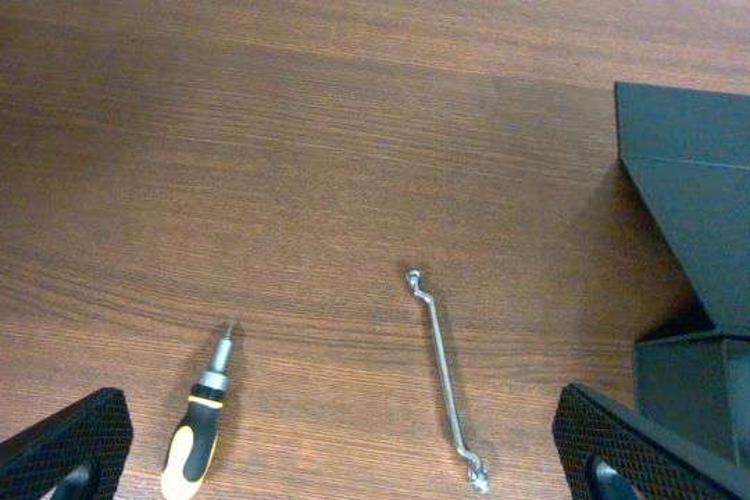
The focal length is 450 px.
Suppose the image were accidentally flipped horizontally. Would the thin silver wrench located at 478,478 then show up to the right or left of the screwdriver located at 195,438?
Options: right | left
left
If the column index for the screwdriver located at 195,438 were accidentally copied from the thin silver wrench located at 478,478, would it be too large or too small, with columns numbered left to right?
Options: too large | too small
too large
